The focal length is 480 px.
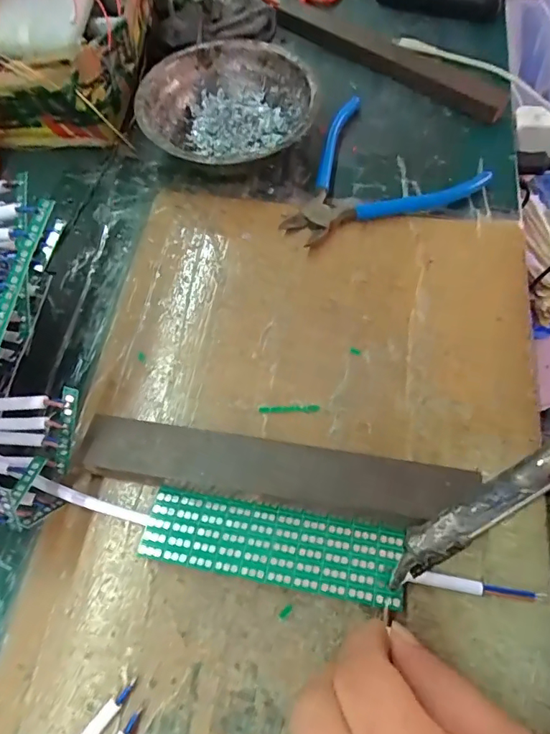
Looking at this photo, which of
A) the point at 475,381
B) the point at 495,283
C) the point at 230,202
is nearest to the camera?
the point at 475,381

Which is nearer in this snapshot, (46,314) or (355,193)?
(46,314)

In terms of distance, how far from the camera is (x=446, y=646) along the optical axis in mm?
226

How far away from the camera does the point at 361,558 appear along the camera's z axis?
236 mm

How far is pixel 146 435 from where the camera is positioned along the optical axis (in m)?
0.257

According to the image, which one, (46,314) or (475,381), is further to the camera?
(46,314)

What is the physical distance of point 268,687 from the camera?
221 millimetres

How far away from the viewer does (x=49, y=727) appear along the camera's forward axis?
21.7cm

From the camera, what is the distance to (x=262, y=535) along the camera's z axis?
0.242 metres

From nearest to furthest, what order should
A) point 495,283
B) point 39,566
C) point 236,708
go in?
point 236,708 → point 39,566 → point 495,283

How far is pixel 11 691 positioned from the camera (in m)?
0.224

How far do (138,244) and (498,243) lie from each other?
9.68 inches

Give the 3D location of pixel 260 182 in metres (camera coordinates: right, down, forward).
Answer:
(-0.011, -0.136, 0.355)

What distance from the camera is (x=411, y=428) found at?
27.2cm

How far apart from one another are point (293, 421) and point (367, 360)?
5.9 cm

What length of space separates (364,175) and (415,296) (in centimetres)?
10.9

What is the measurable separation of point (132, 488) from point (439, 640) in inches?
6.73

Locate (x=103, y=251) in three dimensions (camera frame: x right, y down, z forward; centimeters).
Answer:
(-12.0, -8.0, 33.4)

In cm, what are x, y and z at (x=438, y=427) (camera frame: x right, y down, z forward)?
(9.2, 3.4, 27.2)

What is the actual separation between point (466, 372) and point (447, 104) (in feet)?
0.759

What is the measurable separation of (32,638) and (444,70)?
0.487 metres

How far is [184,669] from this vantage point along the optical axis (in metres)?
0.225

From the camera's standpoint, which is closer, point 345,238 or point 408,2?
point 345,238
